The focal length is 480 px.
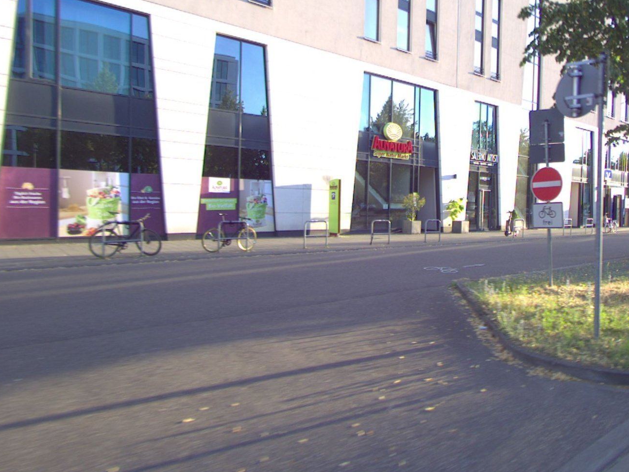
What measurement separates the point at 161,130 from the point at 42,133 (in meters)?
3.16

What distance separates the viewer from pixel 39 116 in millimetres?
13848

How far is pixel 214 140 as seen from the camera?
16766mm

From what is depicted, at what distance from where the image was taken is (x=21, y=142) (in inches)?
538

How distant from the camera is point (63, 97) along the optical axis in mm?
14132

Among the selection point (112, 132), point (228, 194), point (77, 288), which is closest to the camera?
point (77, 288)

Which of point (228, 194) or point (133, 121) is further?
point (228, 194)

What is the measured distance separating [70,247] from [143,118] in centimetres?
450

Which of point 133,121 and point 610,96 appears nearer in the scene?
point 610,96

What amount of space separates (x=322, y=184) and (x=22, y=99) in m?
10.2

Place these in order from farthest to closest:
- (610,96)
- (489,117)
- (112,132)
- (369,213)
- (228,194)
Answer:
(489,117)
(369,213)
(228,194)
(112,132)
(610,96)

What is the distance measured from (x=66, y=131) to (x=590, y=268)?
1469 cm

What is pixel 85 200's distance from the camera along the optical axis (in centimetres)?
1465

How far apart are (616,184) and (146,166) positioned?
3500 cm

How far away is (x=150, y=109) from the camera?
15.5 m

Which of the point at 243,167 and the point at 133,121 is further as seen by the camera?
the point at 243,167

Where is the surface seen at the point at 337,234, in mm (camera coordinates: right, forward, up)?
(938, 19169, 68)

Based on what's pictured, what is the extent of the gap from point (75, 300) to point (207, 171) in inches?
386

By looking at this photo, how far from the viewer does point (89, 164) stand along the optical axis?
14663 millimetres

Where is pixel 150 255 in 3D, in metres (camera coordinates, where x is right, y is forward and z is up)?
(-4.01, 12.27, -0.44)

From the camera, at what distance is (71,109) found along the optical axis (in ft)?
46.8

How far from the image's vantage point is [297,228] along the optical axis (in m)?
18.8

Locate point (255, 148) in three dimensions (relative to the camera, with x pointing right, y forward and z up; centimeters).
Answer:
(-213, 1775, 311)
